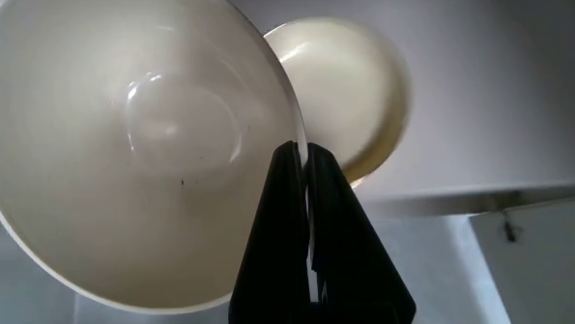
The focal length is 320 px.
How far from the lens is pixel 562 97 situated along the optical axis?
23.0 centimetres

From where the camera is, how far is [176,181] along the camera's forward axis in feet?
0.593

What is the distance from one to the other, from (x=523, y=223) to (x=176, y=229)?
1.191 ft

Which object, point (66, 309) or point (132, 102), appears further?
point (66, 309)

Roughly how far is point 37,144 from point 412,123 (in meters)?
0.241

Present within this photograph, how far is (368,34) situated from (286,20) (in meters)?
0.077

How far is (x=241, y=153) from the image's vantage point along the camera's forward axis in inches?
6.80

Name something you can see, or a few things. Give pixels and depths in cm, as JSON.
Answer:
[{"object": "bowl", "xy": [163, 125], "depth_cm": 17.9}, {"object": "small dish", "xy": [348, 80], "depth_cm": 27.2}]

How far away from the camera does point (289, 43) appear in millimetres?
279

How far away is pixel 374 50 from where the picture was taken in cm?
27.2

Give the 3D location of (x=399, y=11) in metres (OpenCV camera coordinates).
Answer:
(0.096, -0.130, 0.276)

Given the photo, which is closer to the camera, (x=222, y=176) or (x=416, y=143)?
(x=222, y=176)

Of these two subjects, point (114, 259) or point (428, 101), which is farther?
point (428, 101)

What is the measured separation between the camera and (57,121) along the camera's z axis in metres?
0.155

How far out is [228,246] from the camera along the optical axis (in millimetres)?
156

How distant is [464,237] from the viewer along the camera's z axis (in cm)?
57.1

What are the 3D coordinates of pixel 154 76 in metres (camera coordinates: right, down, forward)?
(-0.074, -0.047, 0.173)

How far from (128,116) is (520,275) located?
449mm
